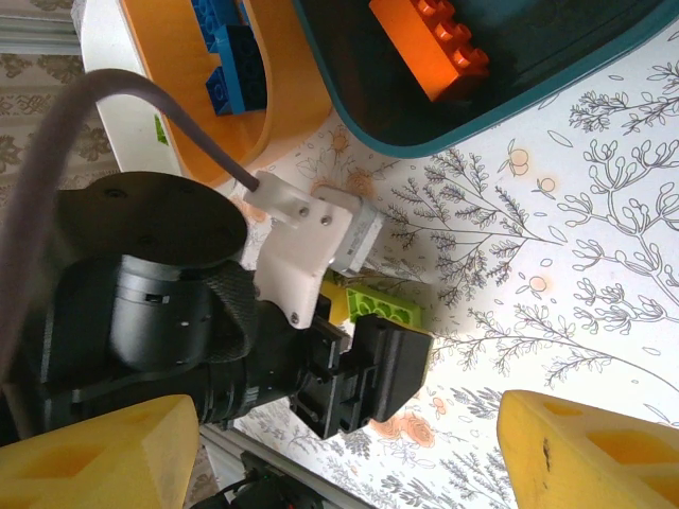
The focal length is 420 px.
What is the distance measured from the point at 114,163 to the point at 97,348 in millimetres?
746

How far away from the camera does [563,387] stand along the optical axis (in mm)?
232

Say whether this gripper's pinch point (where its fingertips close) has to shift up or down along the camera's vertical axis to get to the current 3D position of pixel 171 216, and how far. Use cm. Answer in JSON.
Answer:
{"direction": "up", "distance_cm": 4.9}

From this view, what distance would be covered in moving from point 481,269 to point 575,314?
0.06m

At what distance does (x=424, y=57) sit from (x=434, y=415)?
249mm

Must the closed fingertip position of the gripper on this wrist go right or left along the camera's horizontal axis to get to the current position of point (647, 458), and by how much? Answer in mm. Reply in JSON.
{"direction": "right", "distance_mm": 49}

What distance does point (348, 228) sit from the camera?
219mm

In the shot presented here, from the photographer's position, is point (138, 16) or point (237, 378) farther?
point (138, 16)

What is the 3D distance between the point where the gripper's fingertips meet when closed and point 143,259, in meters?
0.07

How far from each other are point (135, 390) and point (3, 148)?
724mm

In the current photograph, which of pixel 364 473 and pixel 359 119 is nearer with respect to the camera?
pixel 359 119

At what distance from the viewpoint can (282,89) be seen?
9.67 inches

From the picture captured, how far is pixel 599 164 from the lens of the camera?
0.19 meters

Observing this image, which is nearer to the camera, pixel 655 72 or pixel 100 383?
pixel 100 383

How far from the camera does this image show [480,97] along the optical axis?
215mm

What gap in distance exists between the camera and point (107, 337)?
13.5 centimetres

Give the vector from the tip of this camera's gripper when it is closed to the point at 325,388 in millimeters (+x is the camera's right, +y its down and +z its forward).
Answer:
(-10, 35, 124)

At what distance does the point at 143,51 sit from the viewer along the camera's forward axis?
350mm

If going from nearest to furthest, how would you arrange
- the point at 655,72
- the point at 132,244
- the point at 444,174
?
the point at 132,244 → the point at 655,72 → the point at 444,174

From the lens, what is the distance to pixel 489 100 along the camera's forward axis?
8.31 inches

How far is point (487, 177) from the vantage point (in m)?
0.23

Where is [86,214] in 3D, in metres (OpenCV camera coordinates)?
(-0.079, -0.012, 0.127)

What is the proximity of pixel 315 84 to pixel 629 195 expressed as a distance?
188 millimetres

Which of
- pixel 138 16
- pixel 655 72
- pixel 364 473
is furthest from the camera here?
pixel 364 473

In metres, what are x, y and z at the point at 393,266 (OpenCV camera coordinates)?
(0.037, 0.009, 0.303)

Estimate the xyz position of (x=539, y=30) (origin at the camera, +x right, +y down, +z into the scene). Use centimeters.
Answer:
(9.0, -10.2, 18.7)

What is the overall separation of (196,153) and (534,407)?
34.2 centimetres
